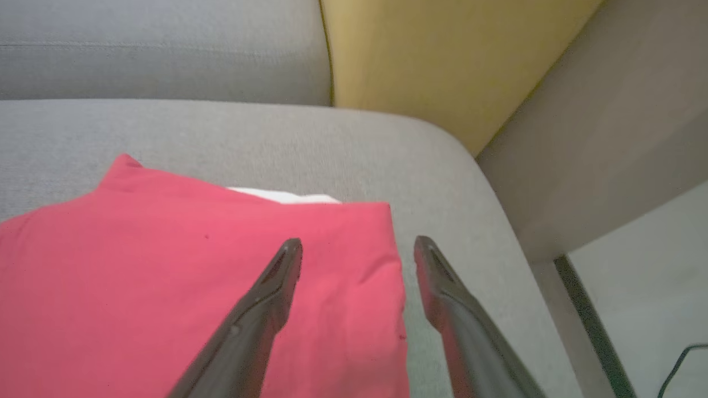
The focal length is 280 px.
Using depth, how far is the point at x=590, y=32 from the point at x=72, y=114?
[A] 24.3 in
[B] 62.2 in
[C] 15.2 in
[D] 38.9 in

[A]

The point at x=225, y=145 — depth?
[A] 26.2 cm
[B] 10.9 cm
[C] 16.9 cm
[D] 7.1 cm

[A]

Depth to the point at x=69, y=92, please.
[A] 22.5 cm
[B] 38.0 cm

[B]

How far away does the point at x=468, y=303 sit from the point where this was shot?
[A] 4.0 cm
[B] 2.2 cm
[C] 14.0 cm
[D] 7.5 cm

[D]

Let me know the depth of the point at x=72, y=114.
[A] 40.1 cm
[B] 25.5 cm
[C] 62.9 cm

[B]

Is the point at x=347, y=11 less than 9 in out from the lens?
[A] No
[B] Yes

[A]

